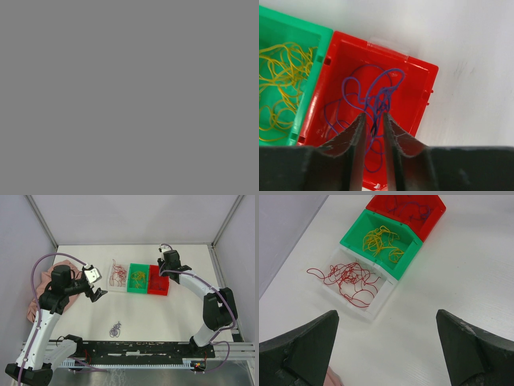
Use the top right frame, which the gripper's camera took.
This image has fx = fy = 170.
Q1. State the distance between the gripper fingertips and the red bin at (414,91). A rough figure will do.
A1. That's about 3 inches.

